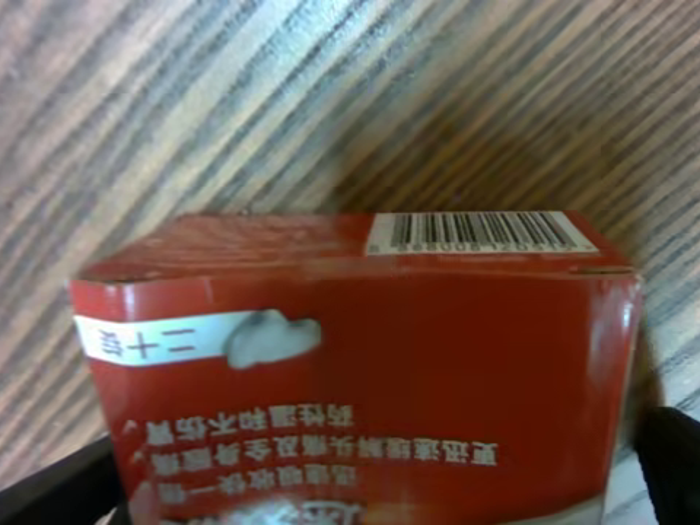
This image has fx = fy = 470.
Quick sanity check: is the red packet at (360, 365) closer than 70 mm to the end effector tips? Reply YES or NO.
YES
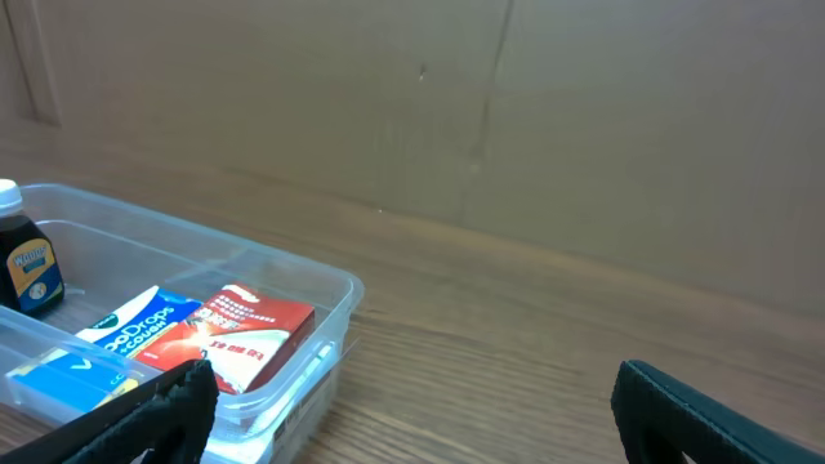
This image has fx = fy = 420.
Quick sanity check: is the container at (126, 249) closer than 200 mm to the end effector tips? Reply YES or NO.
NO
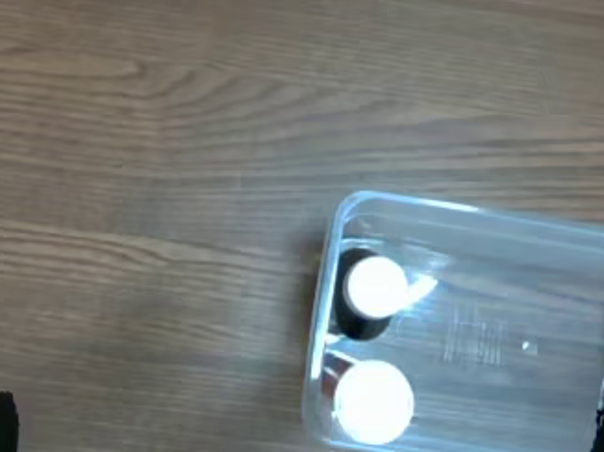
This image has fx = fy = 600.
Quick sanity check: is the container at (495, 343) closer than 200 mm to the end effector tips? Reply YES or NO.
NO
